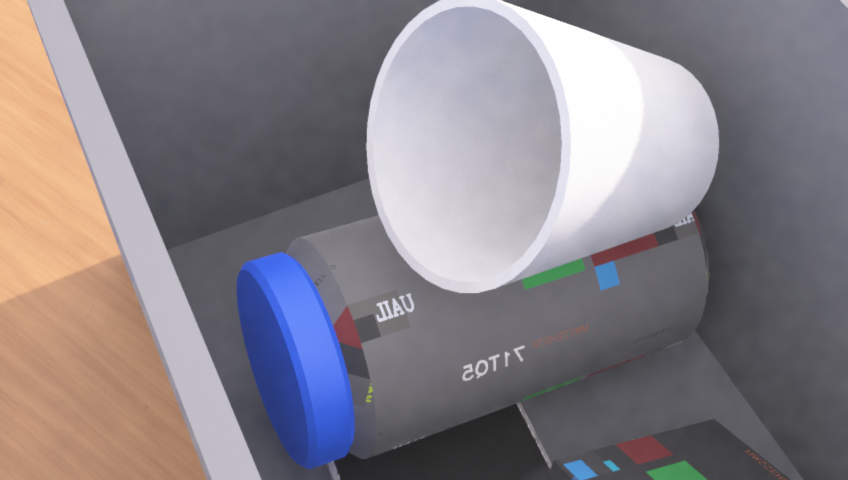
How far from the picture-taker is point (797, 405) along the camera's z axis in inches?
14.25

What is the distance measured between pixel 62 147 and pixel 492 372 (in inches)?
9.42

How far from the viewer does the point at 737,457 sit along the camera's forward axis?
1.127ft

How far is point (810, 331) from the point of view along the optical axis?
0.34 metres

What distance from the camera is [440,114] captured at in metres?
0.32

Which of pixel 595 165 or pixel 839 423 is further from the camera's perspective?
pixel 839 423

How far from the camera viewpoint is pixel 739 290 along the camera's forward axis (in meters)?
0.37

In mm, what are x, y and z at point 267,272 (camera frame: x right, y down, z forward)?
(-48, 10, 320)

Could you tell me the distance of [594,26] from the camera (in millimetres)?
400

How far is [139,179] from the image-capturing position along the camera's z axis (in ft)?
1.28

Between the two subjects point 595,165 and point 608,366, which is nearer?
point 595,165

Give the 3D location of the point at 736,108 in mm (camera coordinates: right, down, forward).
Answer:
(99, -42, 334)

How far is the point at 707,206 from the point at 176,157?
19.3cm

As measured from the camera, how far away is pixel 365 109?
0.42m

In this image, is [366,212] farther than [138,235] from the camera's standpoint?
Yes

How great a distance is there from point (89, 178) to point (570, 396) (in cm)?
22.4

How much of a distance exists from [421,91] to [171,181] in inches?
5.20

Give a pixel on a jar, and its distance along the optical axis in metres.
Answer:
[438, 349], 0.317 metres
